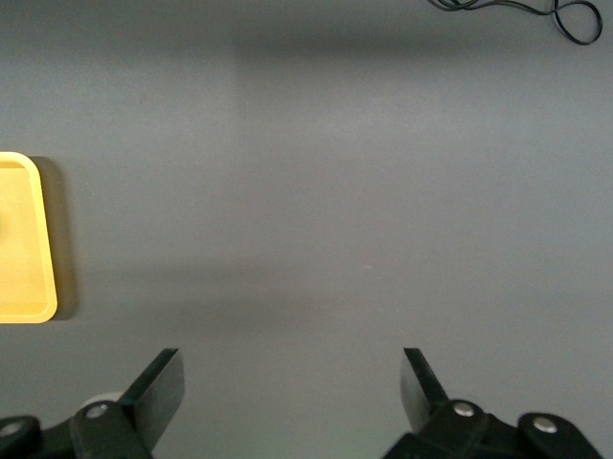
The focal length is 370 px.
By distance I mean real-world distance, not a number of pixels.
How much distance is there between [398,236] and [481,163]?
0.536ft

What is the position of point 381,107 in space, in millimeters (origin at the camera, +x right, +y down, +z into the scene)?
(106, -181, 540)

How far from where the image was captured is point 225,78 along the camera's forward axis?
53.5 centimetres

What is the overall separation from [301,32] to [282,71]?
6.0 cm

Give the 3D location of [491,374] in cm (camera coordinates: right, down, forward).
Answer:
(30.6, 24.1, 61.6)

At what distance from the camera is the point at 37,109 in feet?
1.790

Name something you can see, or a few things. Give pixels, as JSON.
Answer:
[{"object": "cable", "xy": [556, 11]}]

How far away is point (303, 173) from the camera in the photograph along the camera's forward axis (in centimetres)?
55.9

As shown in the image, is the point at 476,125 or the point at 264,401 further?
the point at 264,401

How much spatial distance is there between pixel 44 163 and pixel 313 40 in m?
0.444

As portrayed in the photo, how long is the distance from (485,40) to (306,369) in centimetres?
57.1

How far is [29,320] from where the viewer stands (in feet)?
1.904

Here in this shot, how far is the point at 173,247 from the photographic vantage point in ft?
1.907

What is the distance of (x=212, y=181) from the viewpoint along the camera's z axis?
562 mm

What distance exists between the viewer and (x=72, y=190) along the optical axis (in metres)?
0.567

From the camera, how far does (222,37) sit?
0.525m

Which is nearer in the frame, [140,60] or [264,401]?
[140,60]
